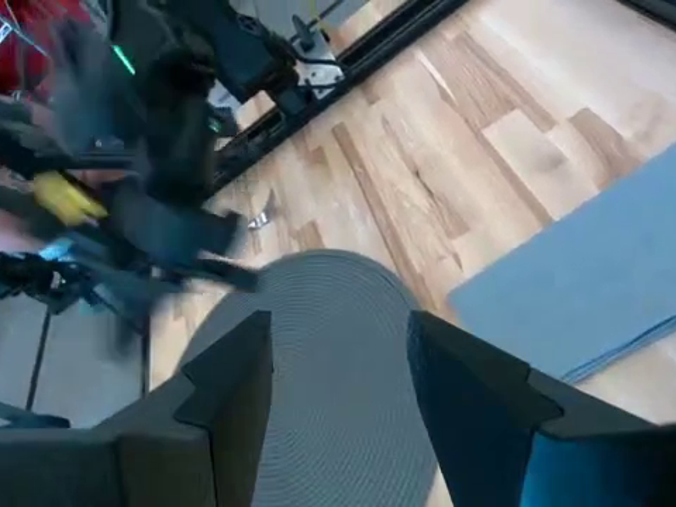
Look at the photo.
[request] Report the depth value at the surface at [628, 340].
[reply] About 344 mm.
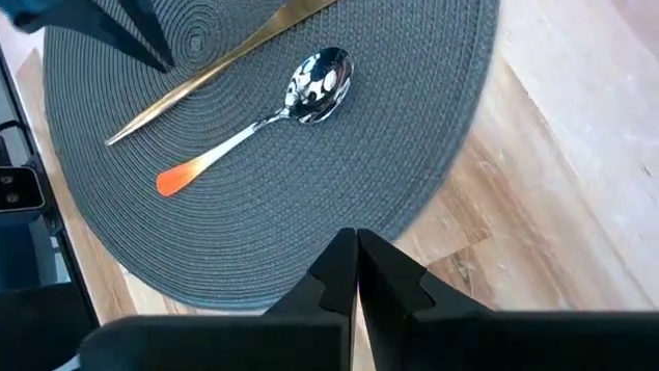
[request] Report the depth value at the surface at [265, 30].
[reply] About 210 mm.
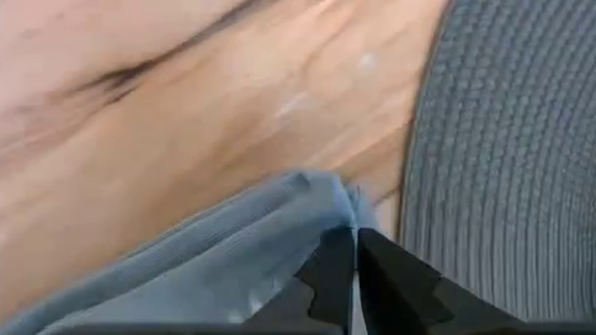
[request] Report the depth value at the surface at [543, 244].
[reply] About 141 mm.
